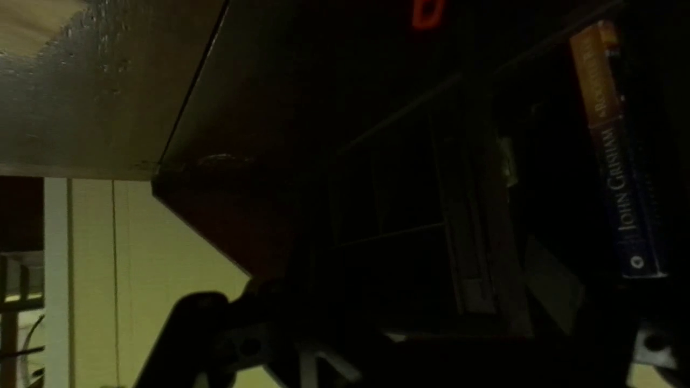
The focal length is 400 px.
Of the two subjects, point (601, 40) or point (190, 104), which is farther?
point (190, 104)

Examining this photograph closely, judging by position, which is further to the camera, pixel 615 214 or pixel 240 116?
pixel 240 116

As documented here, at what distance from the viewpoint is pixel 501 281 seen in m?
0.36

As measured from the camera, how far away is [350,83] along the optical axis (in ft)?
1.24

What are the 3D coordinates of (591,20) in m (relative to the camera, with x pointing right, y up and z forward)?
(0.181, 0.131, 0.294)

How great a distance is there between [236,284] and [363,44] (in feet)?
3.03

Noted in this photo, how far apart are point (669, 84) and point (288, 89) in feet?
0.95

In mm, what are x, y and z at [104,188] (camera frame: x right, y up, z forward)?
(-608, 21, 987)

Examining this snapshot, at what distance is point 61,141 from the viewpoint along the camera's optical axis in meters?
0.42

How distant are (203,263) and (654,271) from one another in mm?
1007

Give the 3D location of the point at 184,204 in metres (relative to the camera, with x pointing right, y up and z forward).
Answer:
(-0.265, -0.013, 0.641)

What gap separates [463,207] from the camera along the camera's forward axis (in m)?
0.40

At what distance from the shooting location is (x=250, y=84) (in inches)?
13.93

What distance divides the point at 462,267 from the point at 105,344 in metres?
0.92

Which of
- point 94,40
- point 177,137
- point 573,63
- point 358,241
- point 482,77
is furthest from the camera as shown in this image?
point 358,241

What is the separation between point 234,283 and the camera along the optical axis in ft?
3.59

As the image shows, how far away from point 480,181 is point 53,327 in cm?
99.6

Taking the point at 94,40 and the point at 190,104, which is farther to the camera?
the point at 190,104

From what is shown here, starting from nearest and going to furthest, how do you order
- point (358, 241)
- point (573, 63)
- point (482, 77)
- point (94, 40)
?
point (94, 40) < point (573, 63) < point (482, 77) < point (358, 241)

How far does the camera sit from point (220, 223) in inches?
26.10

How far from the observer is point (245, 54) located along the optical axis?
306 millimetres

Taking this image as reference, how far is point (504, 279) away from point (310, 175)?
391 mm

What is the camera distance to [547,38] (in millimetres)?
325
